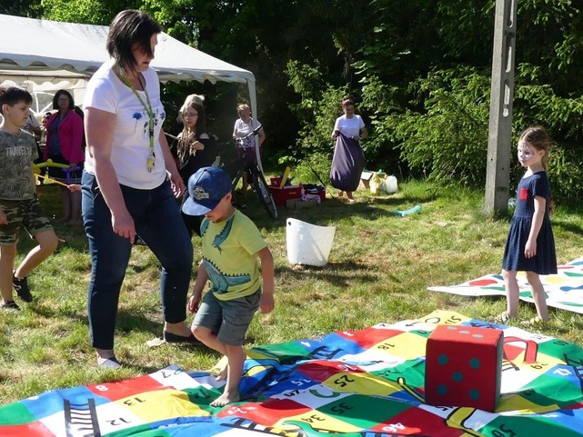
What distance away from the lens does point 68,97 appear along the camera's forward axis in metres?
9.50

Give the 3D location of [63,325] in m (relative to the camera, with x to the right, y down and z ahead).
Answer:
(-1.64, 0.77, 5.02)

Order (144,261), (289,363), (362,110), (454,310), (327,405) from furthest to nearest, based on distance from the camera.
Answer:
(362,110) > (144,261) > (454,310) > (289,363) > (327,405)

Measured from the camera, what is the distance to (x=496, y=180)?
9189 millimetres

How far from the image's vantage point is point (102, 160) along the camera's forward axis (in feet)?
11.7

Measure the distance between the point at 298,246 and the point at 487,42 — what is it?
705 centimetres

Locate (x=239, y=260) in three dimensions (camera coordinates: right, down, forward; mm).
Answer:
(-258, 208, 3476)

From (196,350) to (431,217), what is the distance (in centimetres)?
606

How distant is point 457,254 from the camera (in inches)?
296

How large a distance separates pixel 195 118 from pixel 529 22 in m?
6.78

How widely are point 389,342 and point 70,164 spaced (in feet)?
21.0

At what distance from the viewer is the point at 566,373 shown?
3804mm

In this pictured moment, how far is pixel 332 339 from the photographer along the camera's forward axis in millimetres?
4521

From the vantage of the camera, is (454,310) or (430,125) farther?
(430,125)

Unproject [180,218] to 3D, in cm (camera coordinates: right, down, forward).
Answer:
(-66, 0, 414)

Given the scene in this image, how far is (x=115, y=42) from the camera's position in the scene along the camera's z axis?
356 centimetres

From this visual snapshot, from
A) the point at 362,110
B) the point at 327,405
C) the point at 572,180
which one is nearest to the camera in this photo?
the point at 327,405

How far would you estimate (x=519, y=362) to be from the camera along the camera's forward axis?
13.2 ft

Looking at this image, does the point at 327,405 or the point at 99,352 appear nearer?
the point at 327,405

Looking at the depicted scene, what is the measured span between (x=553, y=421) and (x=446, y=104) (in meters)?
8.64

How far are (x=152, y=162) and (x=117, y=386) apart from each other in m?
1.21

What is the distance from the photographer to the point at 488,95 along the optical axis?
37.4 feet

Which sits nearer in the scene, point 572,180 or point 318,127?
point 572,180
